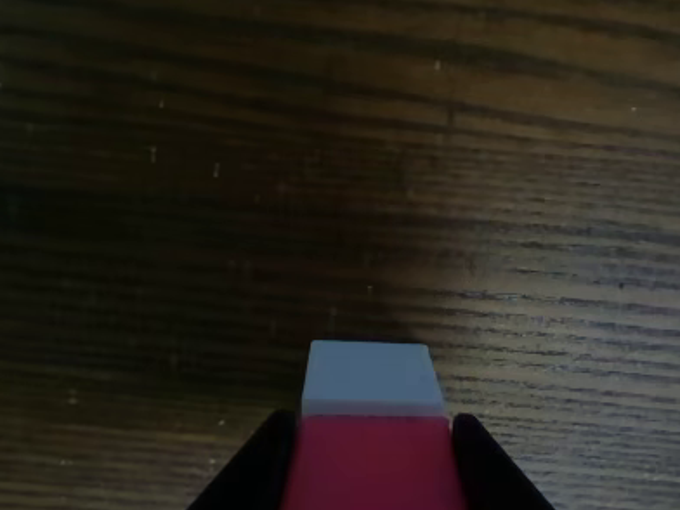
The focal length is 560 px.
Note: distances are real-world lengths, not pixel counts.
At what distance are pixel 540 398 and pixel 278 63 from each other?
0.09 meters

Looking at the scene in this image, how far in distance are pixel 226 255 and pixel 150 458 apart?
52mm

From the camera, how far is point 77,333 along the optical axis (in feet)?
0.41

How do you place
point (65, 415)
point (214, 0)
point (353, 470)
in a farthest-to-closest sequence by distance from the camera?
point (65, 415)
point (214, 0)
point (353, 470)

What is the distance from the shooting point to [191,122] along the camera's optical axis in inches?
4.51

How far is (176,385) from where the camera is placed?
0.420ft

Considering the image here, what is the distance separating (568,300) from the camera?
122 millimetres

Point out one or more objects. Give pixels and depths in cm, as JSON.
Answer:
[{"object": "red cube", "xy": [373, 479], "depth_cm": 7.7}]

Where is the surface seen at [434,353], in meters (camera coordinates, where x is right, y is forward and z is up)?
(0.021, 0.125, -0.022)

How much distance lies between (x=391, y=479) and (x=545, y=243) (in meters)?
0.07

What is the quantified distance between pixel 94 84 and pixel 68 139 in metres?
0.01

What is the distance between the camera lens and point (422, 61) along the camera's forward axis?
0.364 ft

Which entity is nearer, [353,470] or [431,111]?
[353,470]

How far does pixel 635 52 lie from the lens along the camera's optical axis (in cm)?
11.0

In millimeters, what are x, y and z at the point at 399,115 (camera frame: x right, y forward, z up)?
(12, 113, 28)

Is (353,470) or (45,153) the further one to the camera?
(45,153)

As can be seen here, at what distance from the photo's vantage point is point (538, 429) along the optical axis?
129mm

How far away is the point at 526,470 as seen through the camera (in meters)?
0.13
